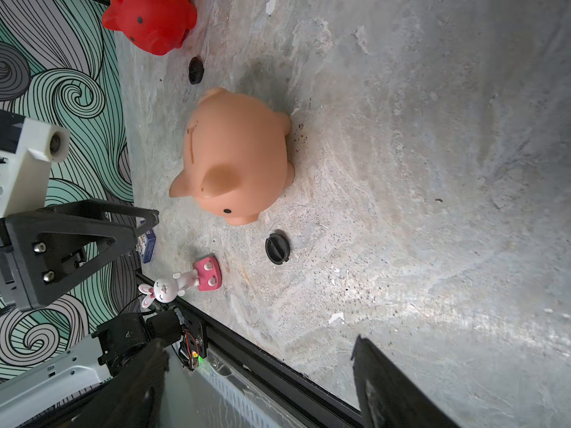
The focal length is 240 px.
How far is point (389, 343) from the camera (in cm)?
21.4
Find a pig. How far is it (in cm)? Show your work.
Pixel: (238, 172)
Edges: (212, 212), (263, 103)
Size in the image = sqrt((263 - 212)^2 + (212 - 103)^2) = 120 px
Real size: about 10.5 cm
Distance = focal length * real size / size in the image = 240 * 10.5 / 120 = 21.0 cm
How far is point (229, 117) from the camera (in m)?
0.211
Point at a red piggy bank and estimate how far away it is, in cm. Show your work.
Pixel: (156, 22)
Edges: (105, 27), (193, 27)
Size in the image = 193 - 105 = 88 px
Real size: about 12.3 cm
Distance = focal length * real size / size in the image = 240 * 12.3 / 88 = 33.5 cm
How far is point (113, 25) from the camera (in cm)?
34.0
